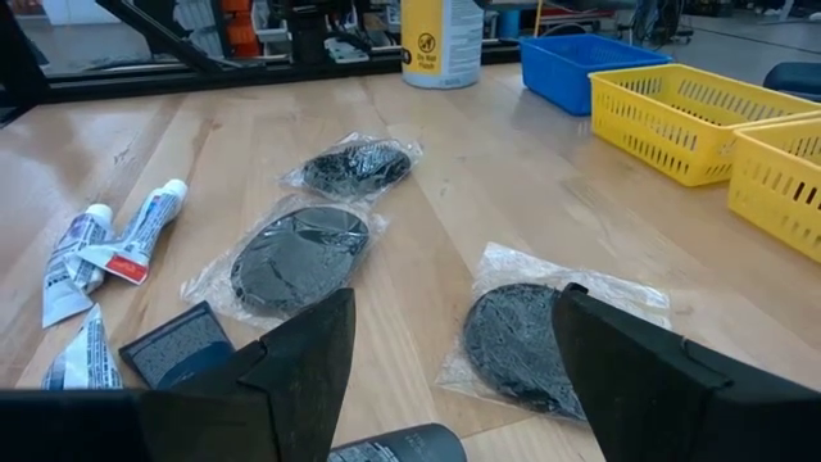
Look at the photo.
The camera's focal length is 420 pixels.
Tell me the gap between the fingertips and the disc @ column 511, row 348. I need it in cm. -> 10.4
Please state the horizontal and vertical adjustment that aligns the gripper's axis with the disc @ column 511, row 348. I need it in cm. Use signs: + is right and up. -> 3.7, -6.5
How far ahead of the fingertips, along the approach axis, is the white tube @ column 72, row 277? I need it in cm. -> 11.8
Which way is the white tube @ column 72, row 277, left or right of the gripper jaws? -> left
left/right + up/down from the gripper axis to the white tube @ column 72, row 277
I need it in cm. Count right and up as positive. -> -20.4, -5.1
